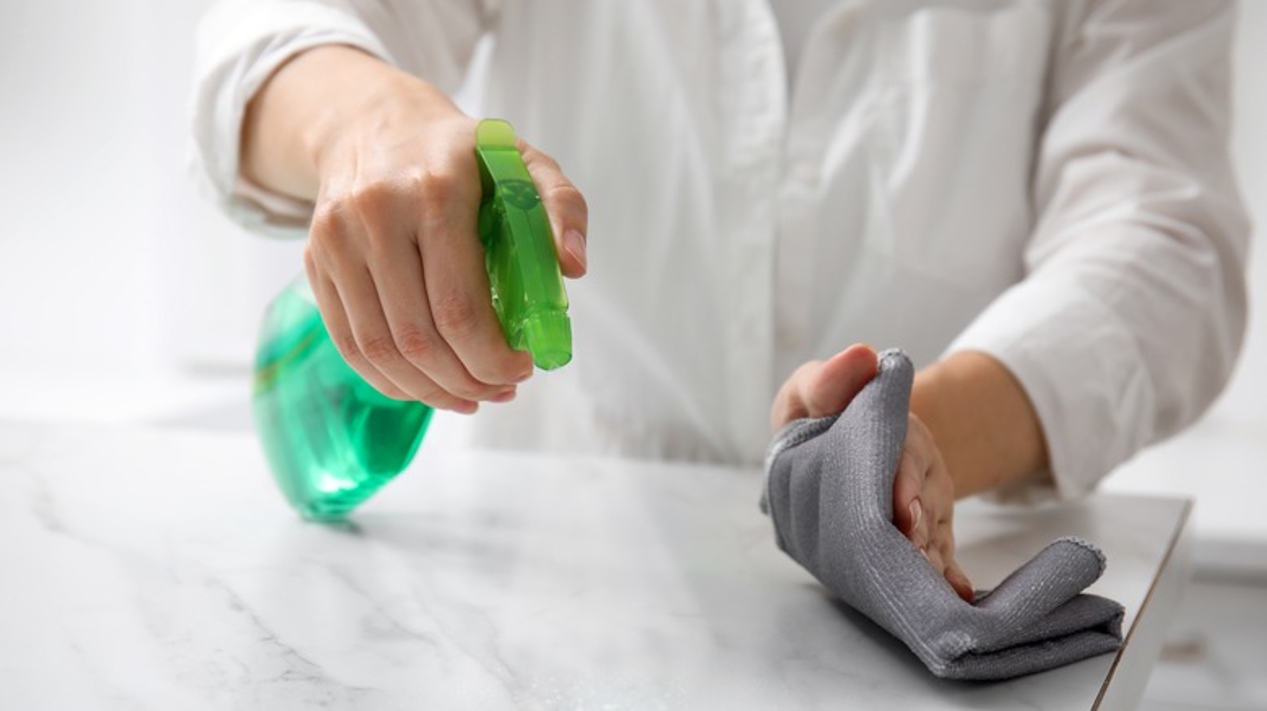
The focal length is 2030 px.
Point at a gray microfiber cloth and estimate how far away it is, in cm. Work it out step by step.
Location: (895, 575)
Opposite edges: (775, 439), (1077, 659)
Apparent size = √((1077 − 775)² + (659 − 439)²) = 374 px
Physical size ≈ 15.2 cm
Depth = focal length × physical size ÷ apparent size = 2030 × 15.2 ÷ 374 = 82.5 cm
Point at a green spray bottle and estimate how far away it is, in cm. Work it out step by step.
Location: (371, 424)
Opposite edges: (273, 476), (543, 213)
Apparent size = √((543 − 273)² + (476 − 213)²) = 377 px
Physical size ≈ 17.7 cm
Depth = focal length × physical size ÷ apparent size = 2030 × 17.7 ÷ 377 = 95.3 cm
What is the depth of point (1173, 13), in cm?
119.4
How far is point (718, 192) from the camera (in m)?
1.21
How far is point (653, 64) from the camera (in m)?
1.23
